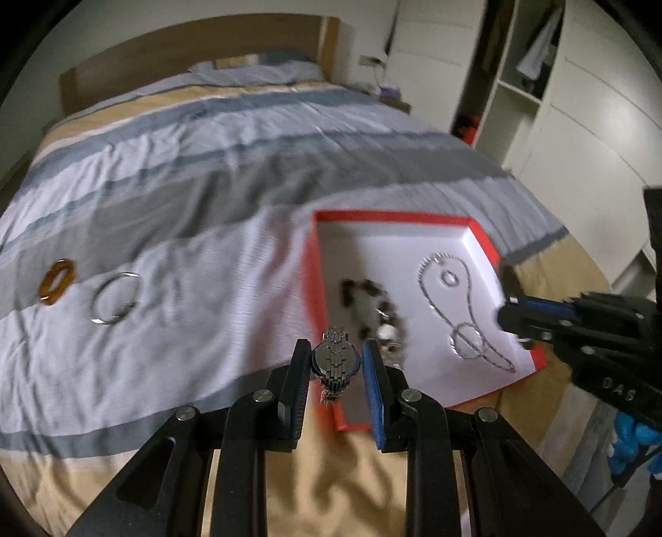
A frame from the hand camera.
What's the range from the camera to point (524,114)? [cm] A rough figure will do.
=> 111 cm
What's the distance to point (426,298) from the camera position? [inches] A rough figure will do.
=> 10 in
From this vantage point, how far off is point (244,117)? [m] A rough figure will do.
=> 0.57 m
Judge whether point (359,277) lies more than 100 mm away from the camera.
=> yes
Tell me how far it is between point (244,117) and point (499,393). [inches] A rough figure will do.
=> 31 in
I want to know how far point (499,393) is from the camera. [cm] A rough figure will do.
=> 19 cm
